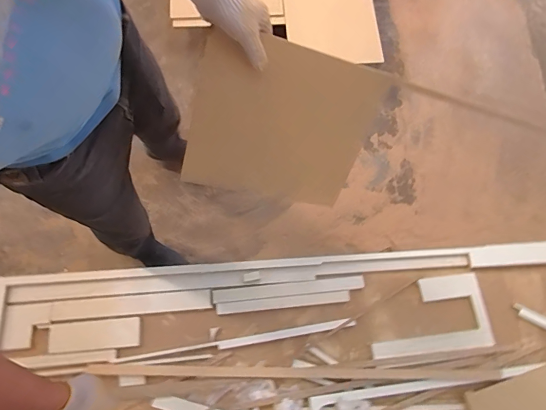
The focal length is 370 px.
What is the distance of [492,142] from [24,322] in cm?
175.3

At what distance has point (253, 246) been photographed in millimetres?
1337

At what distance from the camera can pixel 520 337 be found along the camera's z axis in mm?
1091

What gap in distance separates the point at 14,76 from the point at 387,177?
1.317 m

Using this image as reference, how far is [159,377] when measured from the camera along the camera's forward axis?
1048 mm

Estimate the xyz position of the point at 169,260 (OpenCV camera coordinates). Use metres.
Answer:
(-0.346, 0.187, 1.236)

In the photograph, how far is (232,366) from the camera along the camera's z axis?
1.072 meters

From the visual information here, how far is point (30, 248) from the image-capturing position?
1333mm

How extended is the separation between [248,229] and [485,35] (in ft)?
4.510

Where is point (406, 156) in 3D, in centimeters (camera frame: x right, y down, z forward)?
(52.8, -19.1, 144.9)

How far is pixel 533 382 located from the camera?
3.409 feet

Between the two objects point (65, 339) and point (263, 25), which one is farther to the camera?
point (65, 339)

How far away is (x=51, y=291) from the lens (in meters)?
1.139

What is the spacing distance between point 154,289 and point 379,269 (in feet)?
2.334

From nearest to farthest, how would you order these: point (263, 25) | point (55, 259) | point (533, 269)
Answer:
point (263, 25)
point (533, 269)
point (55, 259)

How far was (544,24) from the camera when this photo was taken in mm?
1660

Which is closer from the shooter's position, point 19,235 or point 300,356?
point 300,356

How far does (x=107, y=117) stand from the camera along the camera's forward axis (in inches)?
25.39

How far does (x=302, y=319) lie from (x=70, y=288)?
0.722 meters

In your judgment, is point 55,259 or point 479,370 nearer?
point 479,370

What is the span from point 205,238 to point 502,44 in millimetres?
1538

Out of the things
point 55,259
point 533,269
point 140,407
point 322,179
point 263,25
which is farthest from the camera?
point 55,259

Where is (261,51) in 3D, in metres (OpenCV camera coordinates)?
(-0.017, -0.237, 0.578)
